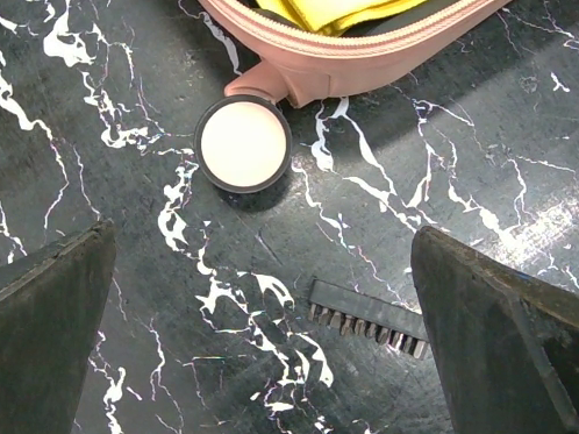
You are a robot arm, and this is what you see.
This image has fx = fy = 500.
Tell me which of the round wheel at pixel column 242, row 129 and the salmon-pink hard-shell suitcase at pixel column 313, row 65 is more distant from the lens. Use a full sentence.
Of the pair the round wheel at pixel column 242, row 129 and the salmon-pink hard-shell suitcase at pixel column 313, row 65, the one farther out is the round wheel.
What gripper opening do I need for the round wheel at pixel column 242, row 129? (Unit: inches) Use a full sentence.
From the image, the width of the round wheel at pixel column 242, row 129 is estimated at 2.0 inches.
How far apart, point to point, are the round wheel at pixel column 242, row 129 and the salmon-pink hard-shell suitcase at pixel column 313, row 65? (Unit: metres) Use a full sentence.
The real-world distance between the round wheel at pixel column 242, row 129 and the salmon-pink hard-shell suitcase at pixel column 313, row 65 is approximately 0.061 metres.
